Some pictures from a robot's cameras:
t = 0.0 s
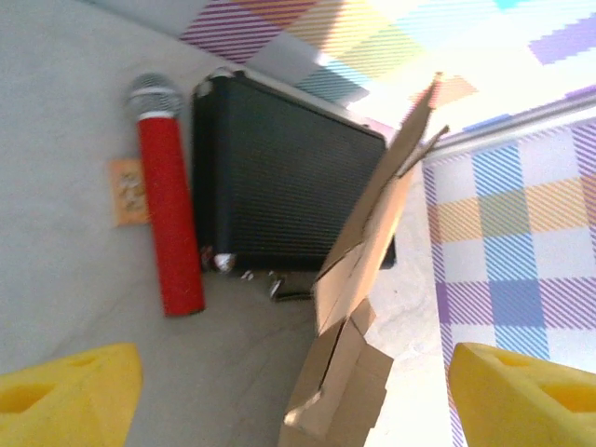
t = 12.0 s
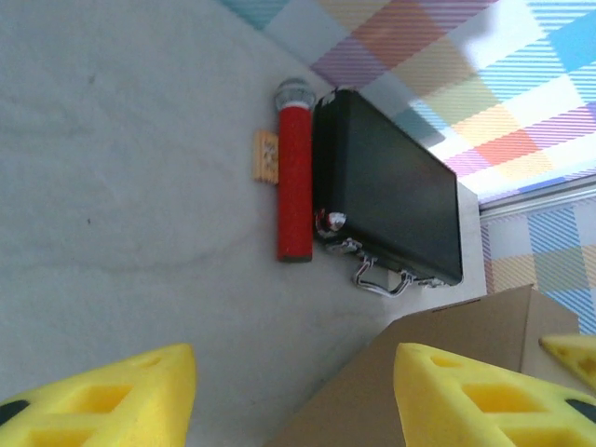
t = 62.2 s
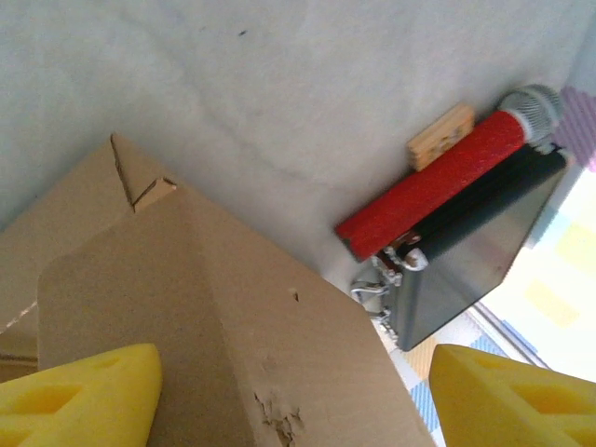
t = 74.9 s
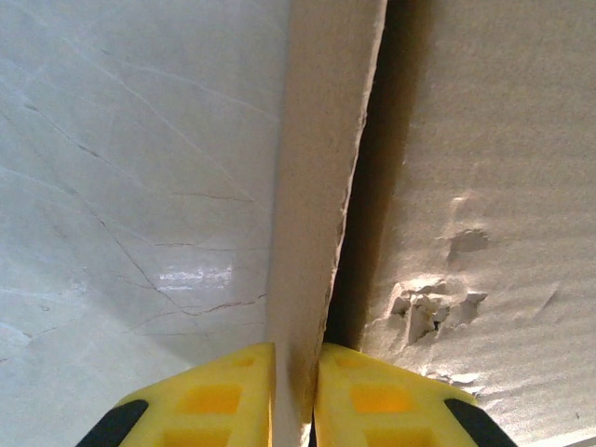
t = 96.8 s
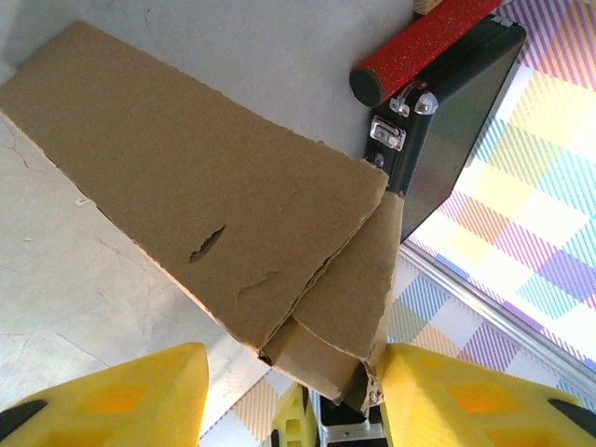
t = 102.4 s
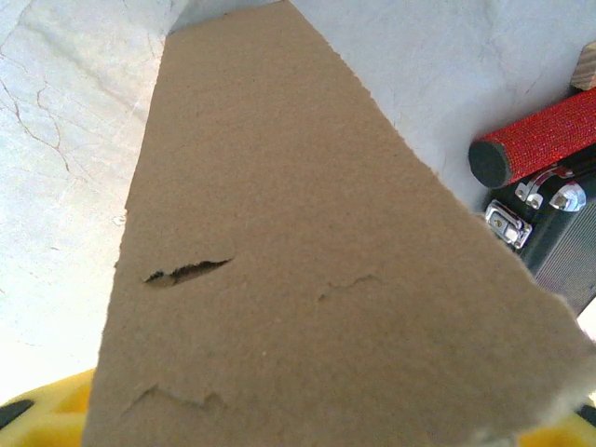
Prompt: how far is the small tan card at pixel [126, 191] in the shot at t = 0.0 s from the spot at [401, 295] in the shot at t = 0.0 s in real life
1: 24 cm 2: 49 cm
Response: 2

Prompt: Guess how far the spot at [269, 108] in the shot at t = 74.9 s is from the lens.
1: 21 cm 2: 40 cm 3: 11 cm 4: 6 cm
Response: 3

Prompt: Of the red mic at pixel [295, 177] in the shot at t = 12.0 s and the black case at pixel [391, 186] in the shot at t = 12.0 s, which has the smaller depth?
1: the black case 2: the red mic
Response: 2

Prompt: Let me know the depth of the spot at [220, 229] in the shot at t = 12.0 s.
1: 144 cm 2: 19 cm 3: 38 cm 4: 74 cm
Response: 3

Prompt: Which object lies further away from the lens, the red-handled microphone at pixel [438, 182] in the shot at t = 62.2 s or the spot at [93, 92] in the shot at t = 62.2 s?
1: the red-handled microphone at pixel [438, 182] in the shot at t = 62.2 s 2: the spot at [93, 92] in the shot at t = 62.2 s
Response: 1

